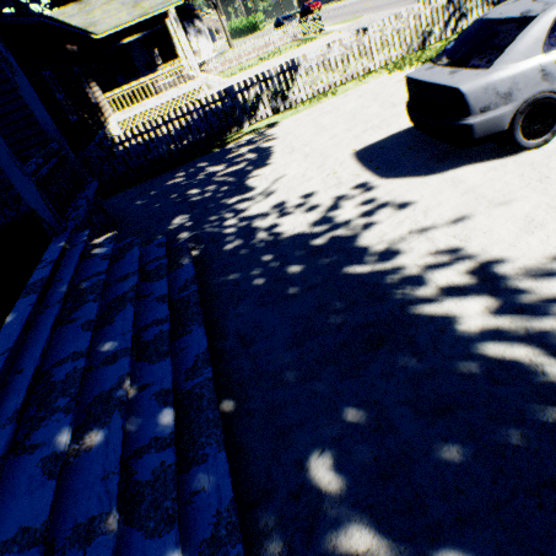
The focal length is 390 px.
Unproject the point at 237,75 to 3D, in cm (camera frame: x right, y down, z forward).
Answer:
(-258, -1293, 2360)

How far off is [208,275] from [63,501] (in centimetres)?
315

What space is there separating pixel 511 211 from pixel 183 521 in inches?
165

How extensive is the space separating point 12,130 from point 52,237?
6419mm

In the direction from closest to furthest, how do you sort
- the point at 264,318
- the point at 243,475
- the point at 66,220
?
the point at 243,475 → the point at 264,318 → the point at 66,220

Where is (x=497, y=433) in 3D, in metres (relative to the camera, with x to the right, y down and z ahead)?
(1.39, 0.97, 2.66)

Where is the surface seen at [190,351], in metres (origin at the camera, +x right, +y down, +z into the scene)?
(-0.88, 0.71, 4.02)

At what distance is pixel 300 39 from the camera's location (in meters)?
28.4

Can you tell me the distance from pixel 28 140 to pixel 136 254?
7.41 m

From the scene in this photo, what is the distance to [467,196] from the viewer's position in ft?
15.7

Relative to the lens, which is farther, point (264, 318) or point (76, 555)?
point (264, 318)

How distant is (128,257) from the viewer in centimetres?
539

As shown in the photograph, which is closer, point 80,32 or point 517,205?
point 517,205

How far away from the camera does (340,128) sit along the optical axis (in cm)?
844

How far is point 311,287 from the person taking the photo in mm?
4437

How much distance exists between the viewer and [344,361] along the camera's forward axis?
3.51m

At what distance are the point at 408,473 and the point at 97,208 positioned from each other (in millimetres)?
7538

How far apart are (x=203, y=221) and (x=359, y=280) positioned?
3.64m

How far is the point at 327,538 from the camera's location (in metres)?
2.55

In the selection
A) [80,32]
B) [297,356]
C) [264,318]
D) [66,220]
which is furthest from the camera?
[80,32]

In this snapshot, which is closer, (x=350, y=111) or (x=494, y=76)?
(x=494, y=76)

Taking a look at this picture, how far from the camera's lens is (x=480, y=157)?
17.7 feet

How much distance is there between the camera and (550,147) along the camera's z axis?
16.3ft
